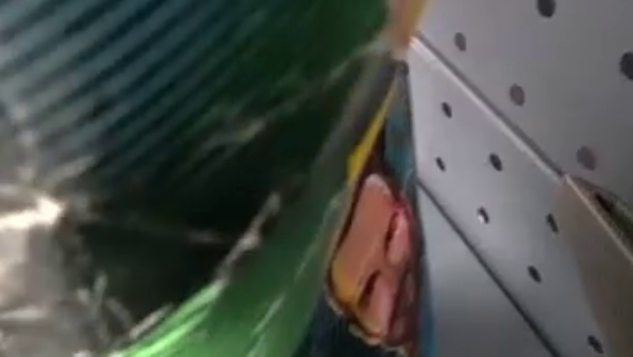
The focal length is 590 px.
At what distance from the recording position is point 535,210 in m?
0.158

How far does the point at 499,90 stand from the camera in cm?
15.3

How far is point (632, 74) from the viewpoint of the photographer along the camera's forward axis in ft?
0.387

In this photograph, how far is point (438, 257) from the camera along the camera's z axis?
201 mm

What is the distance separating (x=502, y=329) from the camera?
0.602 ft

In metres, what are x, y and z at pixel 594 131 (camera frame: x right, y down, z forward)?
(0.060, -0.010, 0.130)

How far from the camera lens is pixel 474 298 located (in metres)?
0.190

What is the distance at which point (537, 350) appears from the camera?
0.178m

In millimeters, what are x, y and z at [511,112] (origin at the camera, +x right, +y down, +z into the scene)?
(50, -17, 152)

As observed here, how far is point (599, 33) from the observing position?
0.391 ft

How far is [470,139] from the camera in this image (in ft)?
0.566

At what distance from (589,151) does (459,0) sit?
5.0 cm

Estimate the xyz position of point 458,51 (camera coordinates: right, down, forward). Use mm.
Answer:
(38, -34, 162)
